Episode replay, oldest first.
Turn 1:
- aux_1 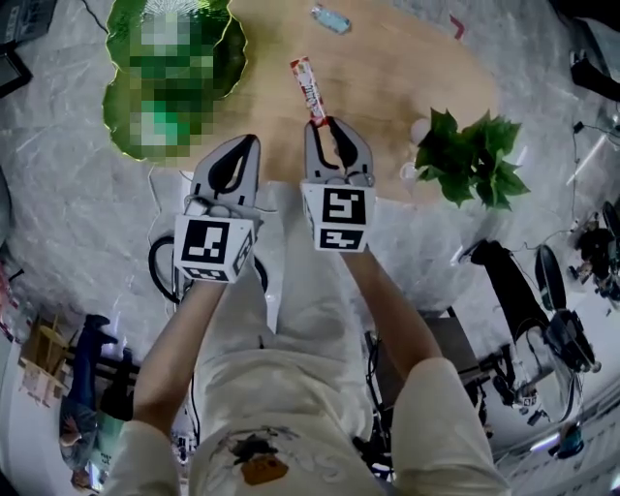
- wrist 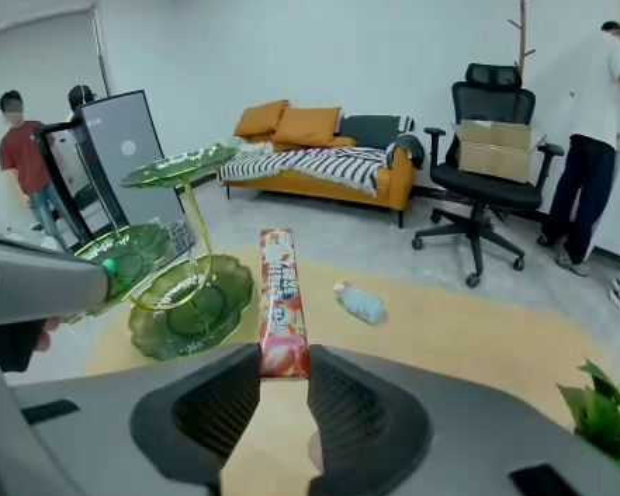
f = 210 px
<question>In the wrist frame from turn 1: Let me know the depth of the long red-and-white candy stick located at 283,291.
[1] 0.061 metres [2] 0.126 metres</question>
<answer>[2] 0.126 metres</answer>
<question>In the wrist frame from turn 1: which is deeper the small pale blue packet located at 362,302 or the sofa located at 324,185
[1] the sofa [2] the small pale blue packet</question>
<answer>[1] the sofa</answer>
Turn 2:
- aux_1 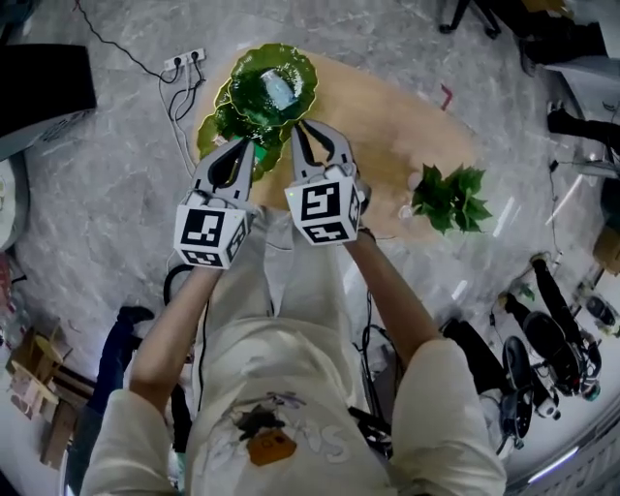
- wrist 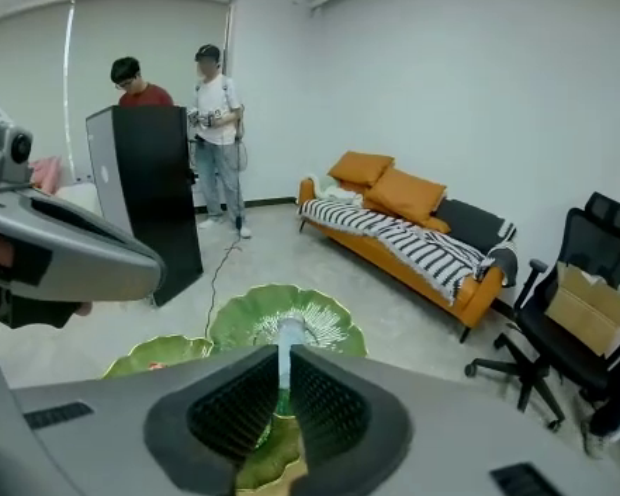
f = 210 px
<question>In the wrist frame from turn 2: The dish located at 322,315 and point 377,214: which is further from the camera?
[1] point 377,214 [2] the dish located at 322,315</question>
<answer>[1] point 377,214</answer>
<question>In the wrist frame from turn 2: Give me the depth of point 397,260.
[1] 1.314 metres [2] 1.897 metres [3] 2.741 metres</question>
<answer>[1] 1.314 metres</answer>
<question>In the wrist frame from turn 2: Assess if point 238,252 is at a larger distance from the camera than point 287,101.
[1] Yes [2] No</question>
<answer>[2] No</answer>
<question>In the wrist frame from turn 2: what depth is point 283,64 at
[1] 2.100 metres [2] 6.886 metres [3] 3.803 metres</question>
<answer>[1] 2.100 metres</answer>
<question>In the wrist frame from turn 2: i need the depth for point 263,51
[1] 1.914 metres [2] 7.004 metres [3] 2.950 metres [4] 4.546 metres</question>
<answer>[1] 1.914 metres</answer>
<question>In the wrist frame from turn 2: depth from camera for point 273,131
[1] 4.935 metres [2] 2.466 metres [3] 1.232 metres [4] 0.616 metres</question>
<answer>[2] 2.466 metres</answer>
